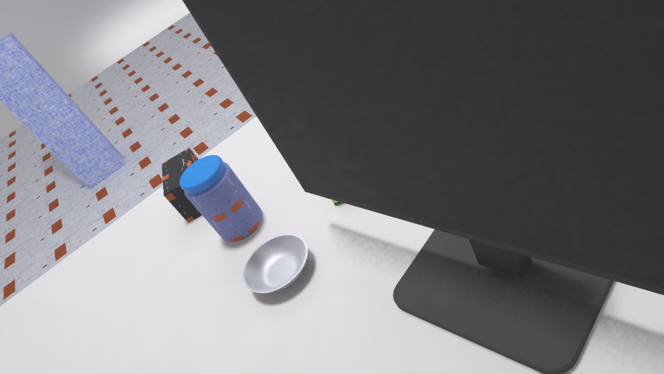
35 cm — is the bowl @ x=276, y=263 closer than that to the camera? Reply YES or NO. NO.
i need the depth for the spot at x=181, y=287 Close to 82.1 cm.
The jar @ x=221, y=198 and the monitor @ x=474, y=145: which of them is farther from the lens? The jar, it's more distant.
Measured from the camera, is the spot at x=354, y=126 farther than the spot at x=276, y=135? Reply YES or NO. NO.
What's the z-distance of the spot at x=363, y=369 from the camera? Roughly 57.3 cm from the viewpoint.
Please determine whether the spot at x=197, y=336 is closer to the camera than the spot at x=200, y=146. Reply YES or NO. YES.
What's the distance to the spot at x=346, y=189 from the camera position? 64.7 cm.
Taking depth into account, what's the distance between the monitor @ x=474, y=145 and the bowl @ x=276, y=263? Roughly 41.9 cm.
